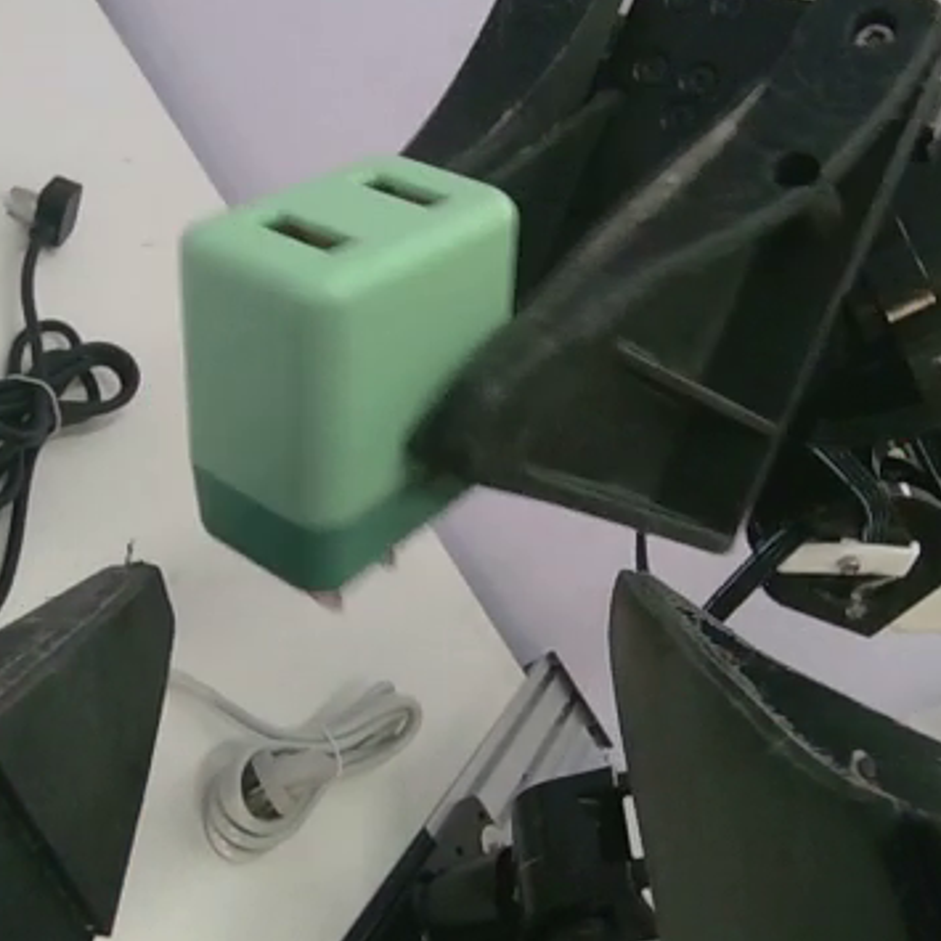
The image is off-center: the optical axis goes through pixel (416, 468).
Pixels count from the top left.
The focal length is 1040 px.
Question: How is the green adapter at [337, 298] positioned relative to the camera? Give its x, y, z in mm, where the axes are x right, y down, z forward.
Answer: -9, -19, 113

